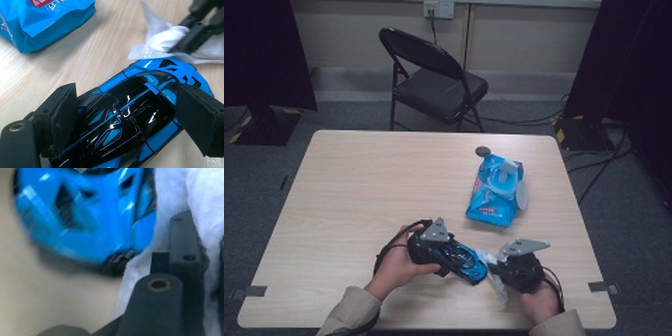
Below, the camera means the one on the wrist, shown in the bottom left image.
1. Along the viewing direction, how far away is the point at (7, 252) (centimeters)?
About 13.6 cm
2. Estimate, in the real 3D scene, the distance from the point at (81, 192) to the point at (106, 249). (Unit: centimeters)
About 2.2 cm
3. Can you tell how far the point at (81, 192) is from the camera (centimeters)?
About 10.8 cm
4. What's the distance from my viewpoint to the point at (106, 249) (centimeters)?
About 10.3 cm
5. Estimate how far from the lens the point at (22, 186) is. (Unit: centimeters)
About 11.2 cm
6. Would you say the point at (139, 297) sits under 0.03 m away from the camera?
No
